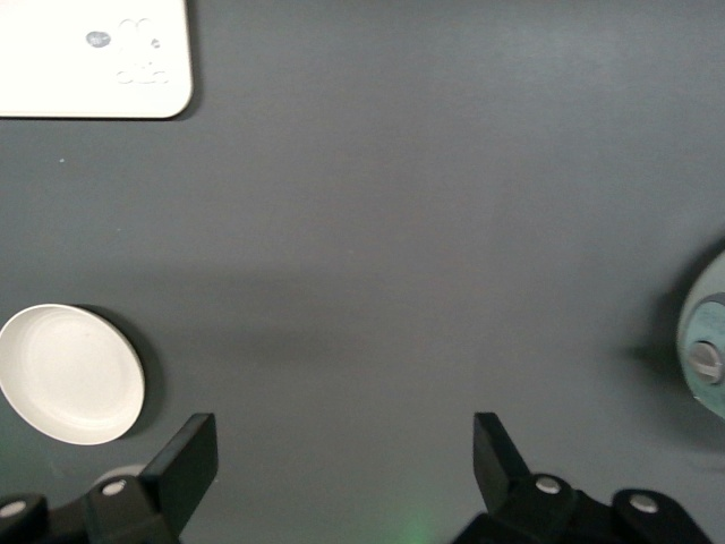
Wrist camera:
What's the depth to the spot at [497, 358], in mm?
524 mm

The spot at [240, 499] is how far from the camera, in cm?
61.7 cm

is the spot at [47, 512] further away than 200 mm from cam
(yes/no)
No

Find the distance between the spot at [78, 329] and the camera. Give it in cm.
55.5 cm

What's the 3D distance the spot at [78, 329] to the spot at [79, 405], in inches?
4.5 in

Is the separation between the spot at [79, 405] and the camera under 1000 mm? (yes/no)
Yes

